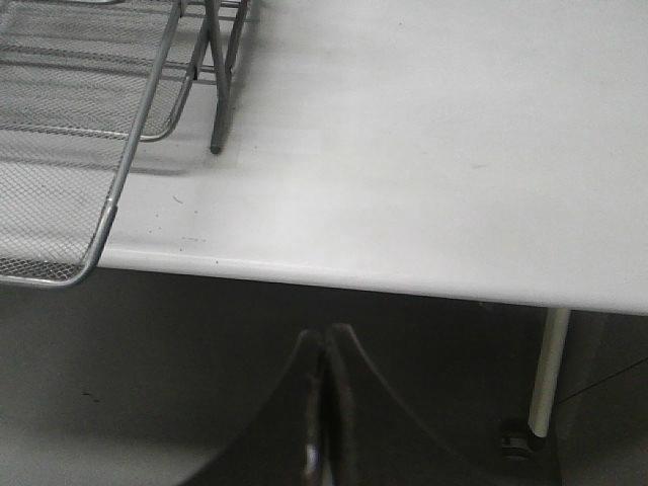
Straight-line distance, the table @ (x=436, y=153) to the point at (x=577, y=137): 13.8 cm.
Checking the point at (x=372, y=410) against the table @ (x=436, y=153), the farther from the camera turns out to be the table @ (x=436, y=153).
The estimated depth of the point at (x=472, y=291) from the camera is 39.9 cm.
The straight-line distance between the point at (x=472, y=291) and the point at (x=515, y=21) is 34.1 cm.
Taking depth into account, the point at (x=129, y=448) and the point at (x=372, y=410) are 110.1 cm apart.
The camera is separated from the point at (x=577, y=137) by 48.1 cm.
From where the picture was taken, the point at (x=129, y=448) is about 101.9 cm away.
